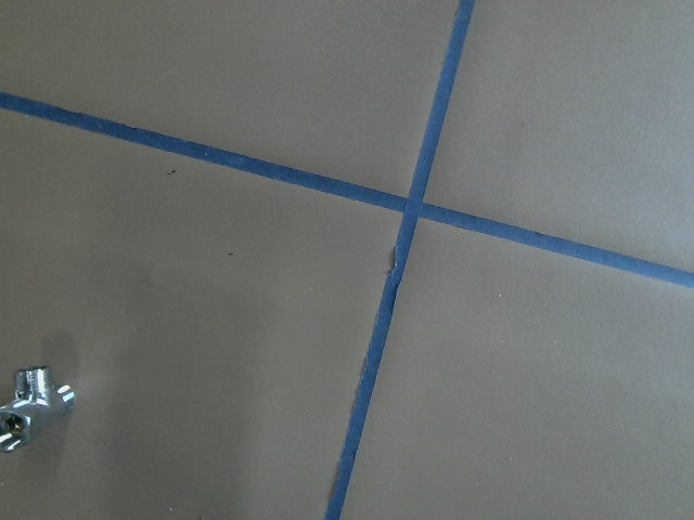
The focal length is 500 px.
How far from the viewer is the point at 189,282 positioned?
12.98 inches

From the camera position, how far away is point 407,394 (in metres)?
0.340

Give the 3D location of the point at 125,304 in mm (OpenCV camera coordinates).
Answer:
(-146, 31, 328)

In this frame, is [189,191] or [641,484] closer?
[189,191]

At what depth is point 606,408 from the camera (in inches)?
13.70

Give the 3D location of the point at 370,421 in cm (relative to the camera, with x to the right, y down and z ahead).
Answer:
(1.5, 11.1, 33.9)

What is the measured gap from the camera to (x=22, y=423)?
0.920 ft

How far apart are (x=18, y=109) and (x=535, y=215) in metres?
0.345

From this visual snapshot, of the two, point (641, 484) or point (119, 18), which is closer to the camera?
point (119, 18)

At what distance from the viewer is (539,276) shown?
1.123 feet

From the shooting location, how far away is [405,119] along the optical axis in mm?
334

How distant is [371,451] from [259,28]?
0.953ft

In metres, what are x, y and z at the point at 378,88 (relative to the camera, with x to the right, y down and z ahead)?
(0.020, -0.113, 0.333)

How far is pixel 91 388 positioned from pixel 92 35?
0.229 metres

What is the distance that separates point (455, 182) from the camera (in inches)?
13.28

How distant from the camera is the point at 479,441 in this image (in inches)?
13.52

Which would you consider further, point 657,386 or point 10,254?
point 657,386

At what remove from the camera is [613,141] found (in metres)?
0.342

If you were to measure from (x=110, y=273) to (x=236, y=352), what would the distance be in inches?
3.82

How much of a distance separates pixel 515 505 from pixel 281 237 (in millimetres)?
245

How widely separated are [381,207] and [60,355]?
0.232m
